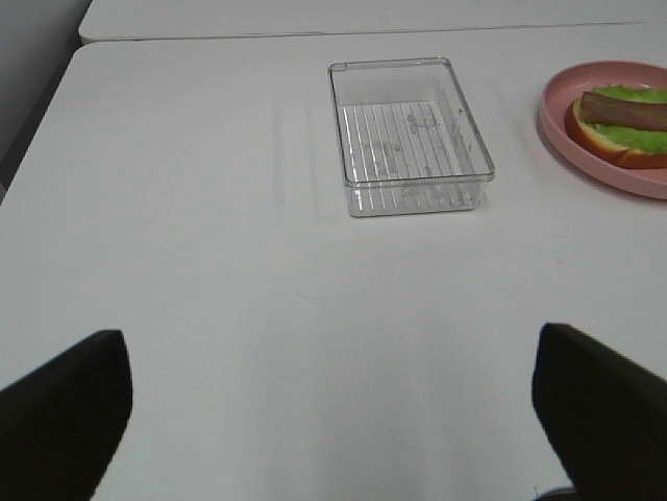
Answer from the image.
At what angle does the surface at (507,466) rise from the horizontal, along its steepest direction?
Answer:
~0 degrees
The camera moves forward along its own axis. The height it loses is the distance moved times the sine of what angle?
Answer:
~51 degrees
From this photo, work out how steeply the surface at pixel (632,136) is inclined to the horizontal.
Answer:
~1 degree
